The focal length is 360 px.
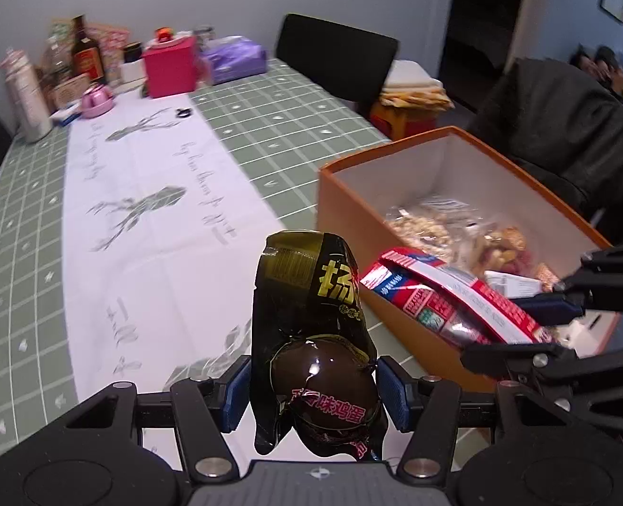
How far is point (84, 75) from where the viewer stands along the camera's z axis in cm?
76.3

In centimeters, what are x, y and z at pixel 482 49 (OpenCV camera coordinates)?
(153.9, -190.3, 258.9)

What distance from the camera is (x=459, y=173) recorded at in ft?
1.433

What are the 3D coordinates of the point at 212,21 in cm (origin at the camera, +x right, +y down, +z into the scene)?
(-30.9, -72.5, 90.3)

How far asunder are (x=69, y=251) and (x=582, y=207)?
94.9cm

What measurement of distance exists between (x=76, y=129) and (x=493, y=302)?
0.878 metres

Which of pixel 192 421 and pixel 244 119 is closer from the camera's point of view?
pixel 192 421

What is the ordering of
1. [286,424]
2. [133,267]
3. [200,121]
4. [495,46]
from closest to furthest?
[286,424] → [133,267] → [200,121] → [495,46]

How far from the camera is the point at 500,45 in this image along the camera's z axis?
2258 millimetres

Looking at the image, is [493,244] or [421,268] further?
[493,244]

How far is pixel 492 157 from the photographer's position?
1.249 ft

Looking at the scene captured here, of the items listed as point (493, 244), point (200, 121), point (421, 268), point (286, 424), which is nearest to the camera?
point (286, 424)

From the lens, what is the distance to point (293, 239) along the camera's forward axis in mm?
142

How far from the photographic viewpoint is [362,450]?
0.407ft

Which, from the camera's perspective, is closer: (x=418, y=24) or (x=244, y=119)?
(x=244, y=119)

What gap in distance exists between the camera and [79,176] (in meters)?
0.534

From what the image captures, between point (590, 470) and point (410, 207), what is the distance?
1.473 ft

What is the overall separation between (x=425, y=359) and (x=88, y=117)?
0.871m

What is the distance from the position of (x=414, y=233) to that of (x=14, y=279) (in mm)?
541

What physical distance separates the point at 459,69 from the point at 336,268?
3.675 m

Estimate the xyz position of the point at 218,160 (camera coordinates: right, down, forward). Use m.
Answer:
(-0.148, -0.149, 0.543)

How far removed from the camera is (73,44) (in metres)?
0.714

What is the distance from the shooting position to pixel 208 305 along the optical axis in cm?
36.4
